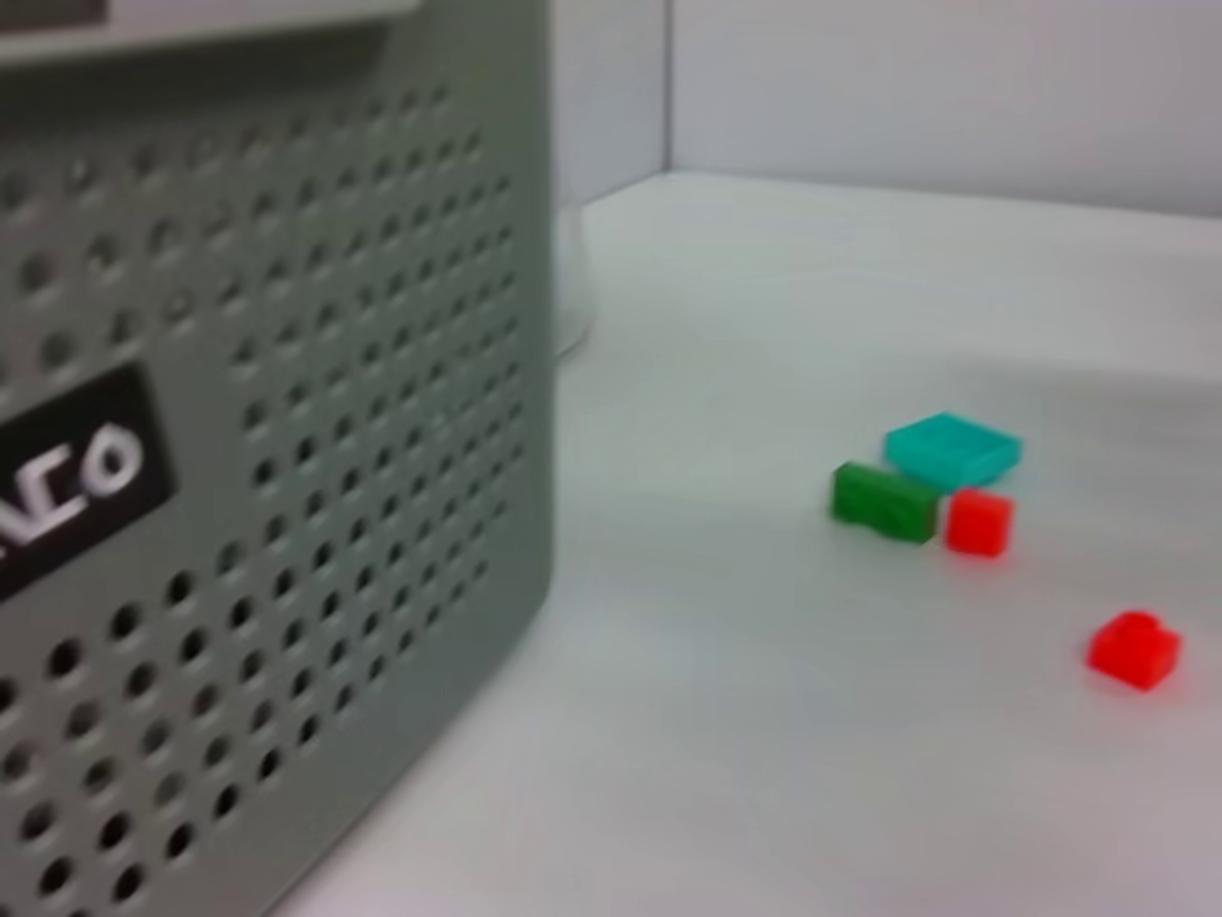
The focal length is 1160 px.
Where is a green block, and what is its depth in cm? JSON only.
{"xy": [884, 501], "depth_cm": 34.9}
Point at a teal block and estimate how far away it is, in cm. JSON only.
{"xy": [951, 453], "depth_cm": 37.6}
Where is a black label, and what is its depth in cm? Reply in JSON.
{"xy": [86, 469], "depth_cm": 15.5}
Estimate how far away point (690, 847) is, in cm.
23.6
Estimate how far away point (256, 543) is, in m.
0.19
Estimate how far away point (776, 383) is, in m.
0.47
